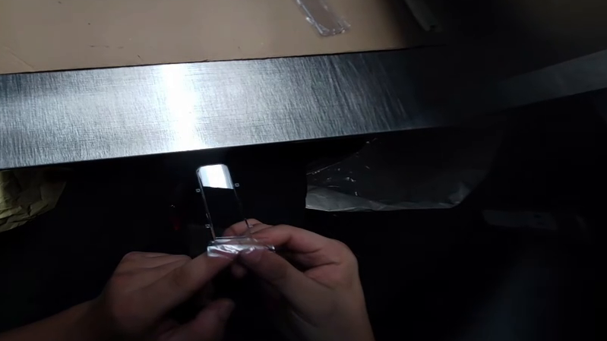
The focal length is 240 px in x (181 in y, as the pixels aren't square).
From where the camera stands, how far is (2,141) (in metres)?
0.124

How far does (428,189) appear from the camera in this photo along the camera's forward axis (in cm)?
64.0

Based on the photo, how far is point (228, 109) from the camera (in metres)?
0.237

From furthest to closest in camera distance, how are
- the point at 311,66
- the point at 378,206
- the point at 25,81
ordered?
the point at 378,206 > the point at 311,66 > the point at 25,81

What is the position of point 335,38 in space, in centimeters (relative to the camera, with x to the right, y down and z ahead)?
(3.5, -19.5, 30.1)

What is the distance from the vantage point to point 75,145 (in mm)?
159

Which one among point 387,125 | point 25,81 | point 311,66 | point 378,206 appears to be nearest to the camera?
point 25,81

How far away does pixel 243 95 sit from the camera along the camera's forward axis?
24.6 cm

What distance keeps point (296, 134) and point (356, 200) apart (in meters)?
0.346

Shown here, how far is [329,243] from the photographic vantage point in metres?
0.216

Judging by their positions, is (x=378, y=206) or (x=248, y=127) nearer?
(x=248, y=127)

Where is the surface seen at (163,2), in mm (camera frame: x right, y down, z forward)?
(-133, -245, 208)

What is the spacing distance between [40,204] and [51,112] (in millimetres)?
384

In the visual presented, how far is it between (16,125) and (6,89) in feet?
0.173

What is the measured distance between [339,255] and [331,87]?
0.700 feet

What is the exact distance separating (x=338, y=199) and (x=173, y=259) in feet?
1.424

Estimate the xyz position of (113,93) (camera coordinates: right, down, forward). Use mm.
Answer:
(-171, -99, 178)

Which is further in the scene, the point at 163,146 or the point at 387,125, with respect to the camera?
the point at 387,125

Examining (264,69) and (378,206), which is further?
(378,206)

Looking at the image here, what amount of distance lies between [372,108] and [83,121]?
30.2 centimetres

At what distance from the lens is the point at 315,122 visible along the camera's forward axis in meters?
0.280

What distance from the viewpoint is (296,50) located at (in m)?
0.278

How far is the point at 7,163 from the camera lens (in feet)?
0.413
